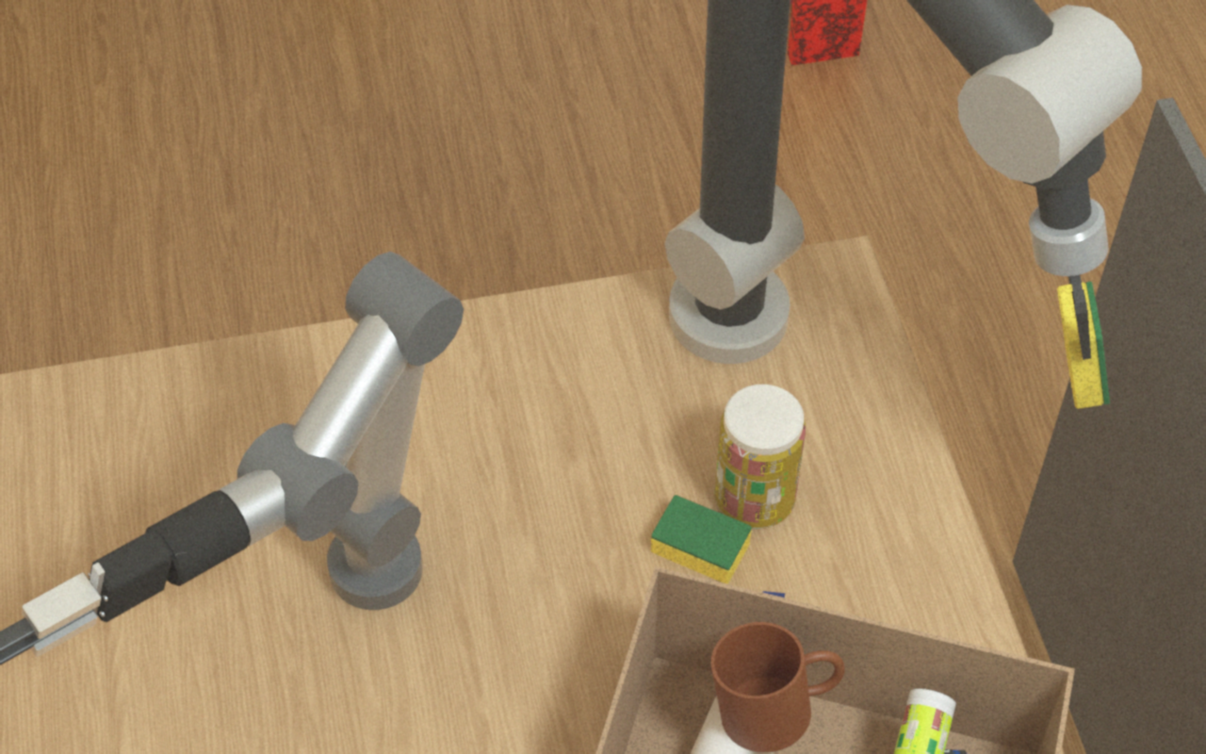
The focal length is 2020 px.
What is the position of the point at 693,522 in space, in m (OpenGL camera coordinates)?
(0.095, -0.152, -2.116)

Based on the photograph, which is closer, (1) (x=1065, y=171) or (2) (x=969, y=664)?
(1) (x=1065, y=171)

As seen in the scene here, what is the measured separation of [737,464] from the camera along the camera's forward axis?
2.064 metres

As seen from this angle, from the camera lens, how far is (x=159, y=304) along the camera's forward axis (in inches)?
135.54

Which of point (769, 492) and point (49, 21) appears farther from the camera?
point (49, 21)

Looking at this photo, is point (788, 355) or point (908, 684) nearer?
point (908, 684)

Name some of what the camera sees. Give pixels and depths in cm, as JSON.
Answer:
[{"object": "sponge", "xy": [1082, 369], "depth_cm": 185.6}, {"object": "mug", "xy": [762, 672], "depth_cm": 194.6}]

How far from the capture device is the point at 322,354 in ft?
7.515

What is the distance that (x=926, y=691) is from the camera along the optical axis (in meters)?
1.890

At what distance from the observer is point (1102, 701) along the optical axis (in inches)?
111.80

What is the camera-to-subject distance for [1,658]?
1.674 metres

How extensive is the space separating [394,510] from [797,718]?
0.443 meters

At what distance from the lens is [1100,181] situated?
361.7cm

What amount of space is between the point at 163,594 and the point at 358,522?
25.8 centimetres

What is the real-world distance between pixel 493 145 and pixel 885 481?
5.410 feet

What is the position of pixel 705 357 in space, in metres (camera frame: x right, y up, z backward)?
(0.115, 0.022, -2.280)

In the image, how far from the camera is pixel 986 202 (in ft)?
11.768

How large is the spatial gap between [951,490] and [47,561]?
0.964 metres
